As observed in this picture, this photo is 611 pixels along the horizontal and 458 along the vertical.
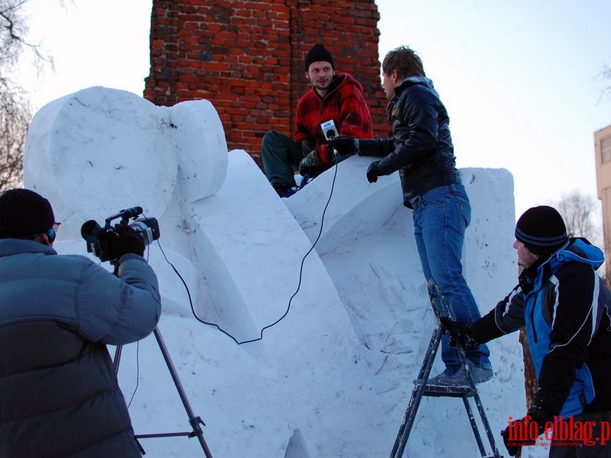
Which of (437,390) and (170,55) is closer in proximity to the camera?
(437,390)

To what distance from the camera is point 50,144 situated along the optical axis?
3.56 m

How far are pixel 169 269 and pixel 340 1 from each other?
18.1 feet

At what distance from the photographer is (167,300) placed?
11.6ft

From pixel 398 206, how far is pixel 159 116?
1.66m

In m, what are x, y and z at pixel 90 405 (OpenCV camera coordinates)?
(-0.65, 0.54, 2.06)

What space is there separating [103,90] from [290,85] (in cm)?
426

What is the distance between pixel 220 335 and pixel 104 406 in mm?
1428

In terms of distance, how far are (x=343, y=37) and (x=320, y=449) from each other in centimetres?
579

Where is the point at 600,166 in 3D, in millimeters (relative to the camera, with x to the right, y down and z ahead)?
(13251, -2807, 30970)

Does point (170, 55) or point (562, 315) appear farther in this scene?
point (170, 55)

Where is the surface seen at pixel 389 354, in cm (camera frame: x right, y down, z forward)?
(50, 75, 411)

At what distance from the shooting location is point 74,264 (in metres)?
2.11

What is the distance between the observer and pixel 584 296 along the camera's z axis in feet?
7.93

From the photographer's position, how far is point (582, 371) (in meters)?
2.46

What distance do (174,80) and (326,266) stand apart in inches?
154

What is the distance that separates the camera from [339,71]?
7.94 m

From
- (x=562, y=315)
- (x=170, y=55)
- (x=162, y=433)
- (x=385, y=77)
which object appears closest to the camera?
(x=562, y=315)

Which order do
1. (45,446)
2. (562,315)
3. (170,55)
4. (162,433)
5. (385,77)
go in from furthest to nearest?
(170,55)
(385,77)
(162,433)
(562,315)
(45,446)

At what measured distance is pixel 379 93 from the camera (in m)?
8.20

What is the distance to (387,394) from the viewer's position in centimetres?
396

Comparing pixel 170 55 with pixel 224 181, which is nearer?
pixel 224 181

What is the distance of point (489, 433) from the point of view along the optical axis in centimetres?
308
